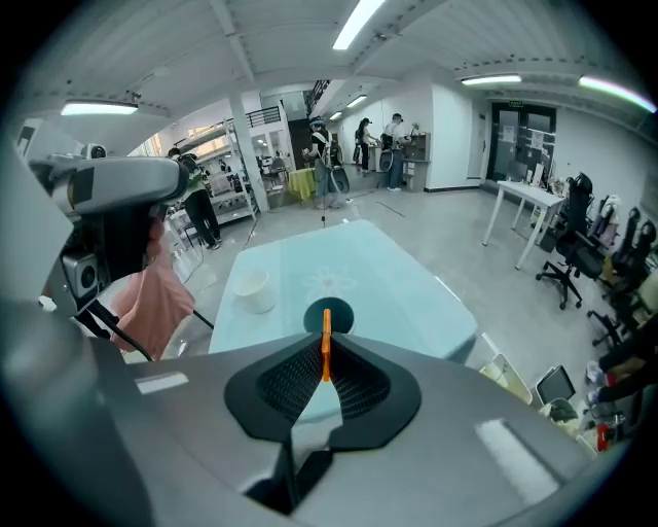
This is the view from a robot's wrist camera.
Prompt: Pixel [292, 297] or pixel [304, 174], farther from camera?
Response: Pixel [304, 174] is further away.

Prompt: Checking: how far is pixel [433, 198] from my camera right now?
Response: 273.4 centimetres, roughly.

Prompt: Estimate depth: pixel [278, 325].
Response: Estimated at 35.0 centimetres.

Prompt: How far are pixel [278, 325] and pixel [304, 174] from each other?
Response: Best guess: 284.0 centimetres.

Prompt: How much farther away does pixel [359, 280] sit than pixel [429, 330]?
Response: The gap is 14.7 centimetres.

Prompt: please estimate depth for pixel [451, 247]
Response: 150.2 centimetres.

